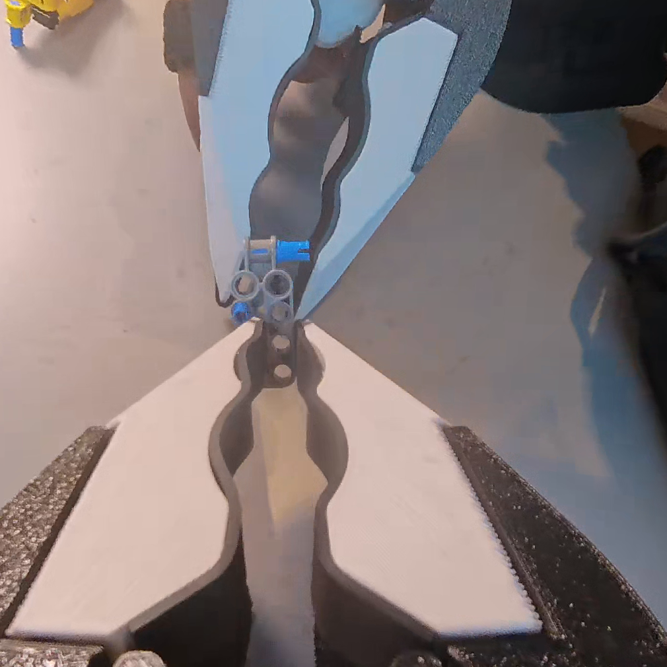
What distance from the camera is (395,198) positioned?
18.5cm

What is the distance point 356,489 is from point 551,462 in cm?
15.4

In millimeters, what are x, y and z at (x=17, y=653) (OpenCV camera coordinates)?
(-37, 37, 55)

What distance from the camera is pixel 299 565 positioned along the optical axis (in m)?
0.156

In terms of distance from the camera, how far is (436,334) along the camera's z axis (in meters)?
0.225

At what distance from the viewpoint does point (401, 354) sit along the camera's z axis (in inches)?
8.37

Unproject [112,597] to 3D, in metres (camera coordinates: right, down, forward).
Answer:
(-0.028, 0.034, 0.062)

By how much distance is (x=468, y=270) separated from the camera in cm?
25.1

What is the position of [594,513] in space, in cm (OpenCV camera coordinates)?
(9.8, 7.1, 20.6)

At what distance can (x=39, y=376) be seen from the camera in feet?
0.518

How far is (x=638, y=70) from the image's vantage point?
36.1cm

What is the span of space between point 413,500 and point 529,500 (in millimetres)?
18

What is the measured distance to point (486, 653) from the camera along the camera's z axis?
0.198ft

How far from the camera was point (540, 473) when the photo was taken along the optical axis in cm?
20.6
